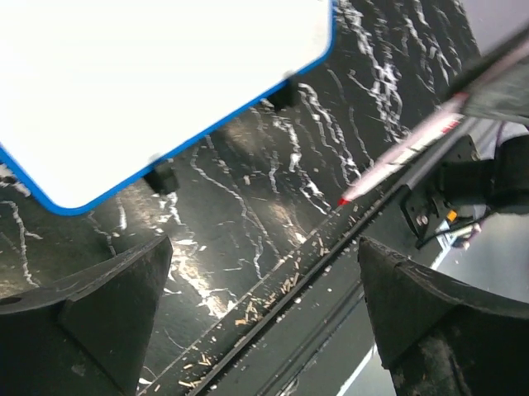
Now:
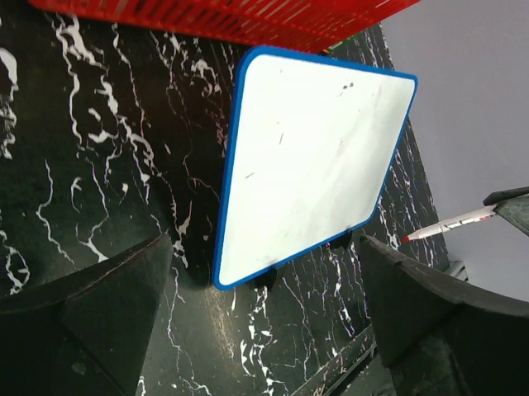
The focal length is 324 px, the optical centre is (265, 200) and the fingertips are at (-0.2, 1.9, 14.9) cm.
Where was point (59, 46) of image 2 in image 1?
out of view
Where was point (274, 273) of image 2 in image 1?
[166, 171]
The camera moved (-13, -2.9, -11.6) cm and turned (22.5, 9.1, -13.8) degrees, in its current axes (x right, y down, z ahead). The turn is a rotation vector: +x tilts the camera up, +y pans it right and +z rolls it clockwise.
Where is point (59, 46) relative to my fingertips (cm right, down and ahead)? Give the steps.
Match in image 1: out of view, so can't triangulate
Depth ~ 26.8 cm
Right of the camera ~ -17.3 cm
Down from the camera ~ -13.0 cm
From the fingertips = (right, down, depth) - fingertips = (-17.3, -13.0, 26.8) - (-0.2, 1.9, 14.9) = (-17.1, -14.9, 11.9) cm
Would closing now pinch that exact spot? no
